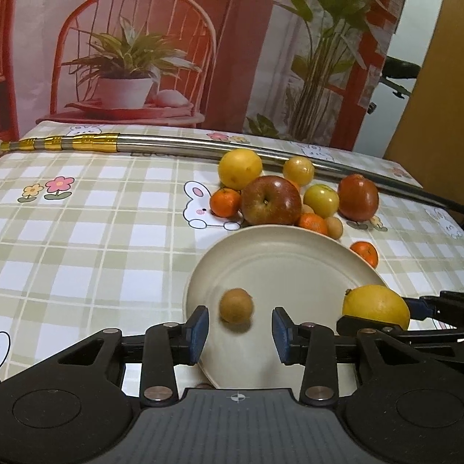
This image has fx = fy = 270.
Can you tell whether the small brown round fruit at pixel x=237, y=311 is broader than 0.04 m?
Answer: no
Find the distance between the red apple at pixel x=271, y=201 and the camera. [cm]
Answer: approx. 26.4 cm
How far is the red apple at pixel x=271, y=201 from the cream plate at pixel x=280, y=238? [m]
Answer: approx. 0.037 m
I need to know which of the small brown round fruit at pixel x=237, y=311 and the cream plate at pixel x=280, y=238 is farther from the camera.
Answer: the cream plate
